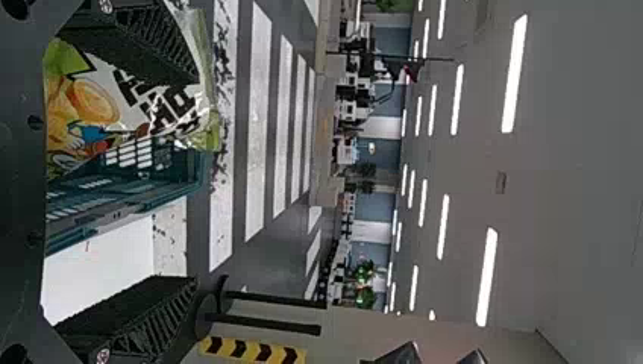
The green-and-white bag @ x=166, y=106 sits 33.4 cm from the camera.
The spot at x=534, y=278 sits 295.6 cm from the camera.
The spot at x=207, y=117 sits 38.1 cm from the camera.
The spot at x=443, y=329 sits 278.4 cm from the camera.
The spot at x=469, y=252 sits 475.5 cm from the camera.
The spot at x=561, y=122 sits 273.9 cm from the camera.
